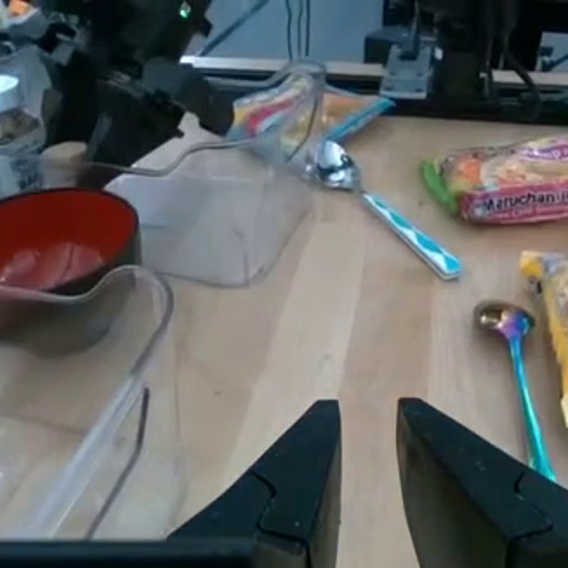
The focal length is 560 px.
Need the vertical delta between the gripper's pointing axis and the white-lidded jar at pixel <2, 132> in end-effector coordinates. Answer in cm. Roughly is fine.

up 4

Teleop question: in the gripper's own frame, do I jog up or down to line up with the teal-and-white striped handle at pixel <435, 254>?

down

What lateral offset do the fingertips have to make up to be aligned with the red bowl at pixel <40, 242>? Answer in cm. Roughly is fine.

left 18

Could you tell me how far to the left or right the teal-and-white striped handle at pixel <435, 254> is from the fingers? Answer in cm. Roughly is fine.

right 7

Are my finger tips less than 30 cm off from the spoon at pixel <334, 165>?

No.

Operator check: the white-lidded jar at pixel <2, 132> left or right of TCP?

left

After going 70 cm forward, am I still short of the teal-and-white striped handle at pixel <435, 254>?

No.

